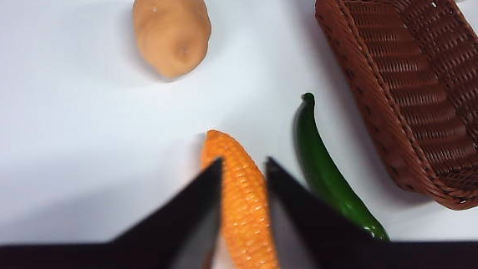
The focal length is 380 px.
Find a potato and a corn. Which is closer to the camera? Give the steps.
Potato: pixel (171, 27), depth ≈ 29.9 cm
Corn: pixel (243, 218), depth ≈ 24.6 cm
Compare the depths: 24.6 < 29.9
Closer: corn
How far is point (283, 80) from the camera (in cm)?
39.5
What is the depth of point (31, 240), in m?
0.247
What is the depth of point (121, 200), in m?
0.278
